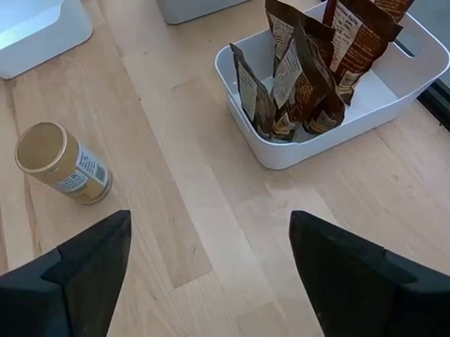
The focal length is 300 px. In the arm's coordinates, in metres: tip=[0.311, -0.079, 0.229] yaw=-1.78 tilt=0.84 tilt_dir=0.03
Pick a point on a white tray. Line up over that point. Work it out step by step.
White tray: at (392, 84)
Spot straight below the gripper: (248, 282)
Offset right in the image ~ 0.184 m
Offset up in the image ~ 0.212 m
Image right, in the arm's axes = (cos(yaw), sin(yaw)) = (cos(-1.78), sin(-1.78)) = (-0.208, -0.978)
Image up, in the arm's axes = (-sin(yaw), cos(yaw)) = (0.978, -0.208)
Move = offset right * image right + offset up * image up = 0.184 * (-0.208, -0.978) + 0.212 * (0.978, -0.208) = (0.169, -0.224) m
Goal = tip + move = (0.311, -0.079) + (0.169, -0.224) = (0.480, -0.303) m
Length of the move = sqrt(0.169**2 + (-0.224)**2) = 0.281 m
Lined up before moving (within 0.02 m)? 0.281 >= 0.02, so no
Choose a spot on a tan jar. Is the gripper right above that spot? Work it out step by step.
Tan jar: at (52, 158)
Spot straight below the gripper: (248, 282)
Offset right in the image ~ -0.172 m
Offset up in the image ~ 0.107 m
Image right, in the arm's axes = (cos(yaw), sin(yaw)) = (cos(-1.78), sin(-1.78)) = (-0.208, -0.978)
Image up, in the arm's axes = (-sin(yaw), cos(yaw)) = (0.978, -0.208)
Move = offset right * image right + offset up * image up = -0.172 * (-0.208, -0.978) + 0.107 * (0.978, -0.208) = (0.140, 0.146) m
Goal = tip + move = (0.311, -0.079) + (0.140, 0.146) = (0.451, 0.067) m
Length of the move = sqrt(0.140**2 + 0.146**2) = 0.202 m
Lined up (within 0.02 m)? 0.202 >= 0.02, so no
